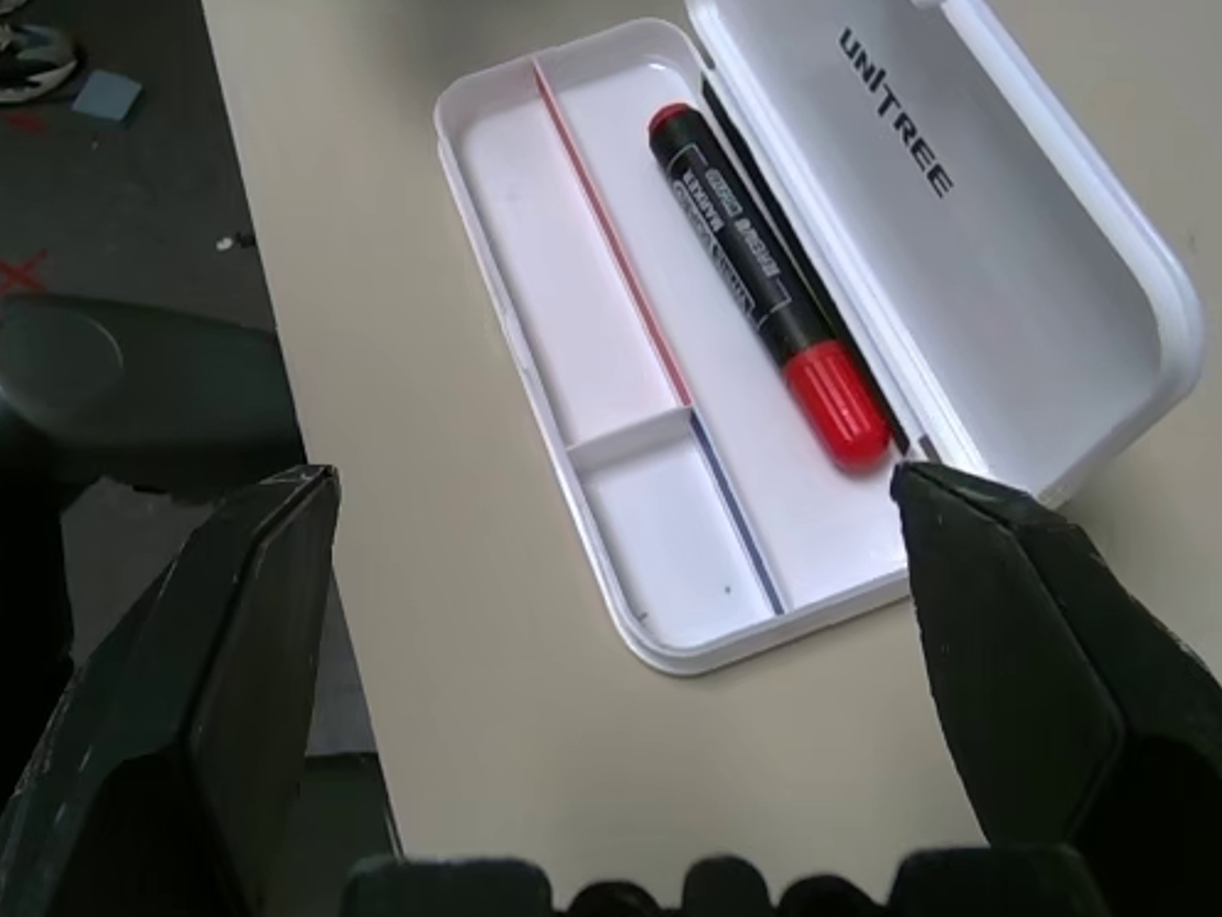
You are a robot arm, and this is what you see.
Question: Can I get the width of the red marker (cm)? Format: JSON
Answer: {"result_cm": 1.7}

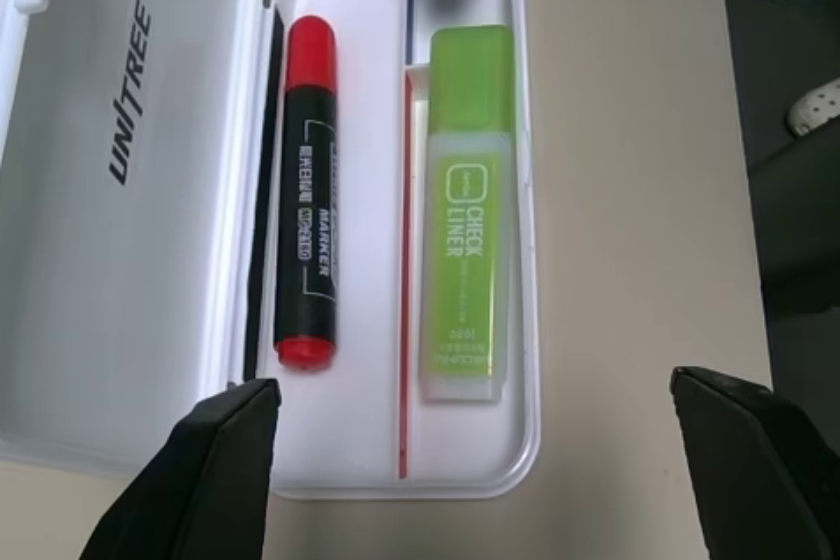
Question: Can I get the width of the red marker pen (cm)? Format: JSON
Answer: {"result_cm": 1.7}

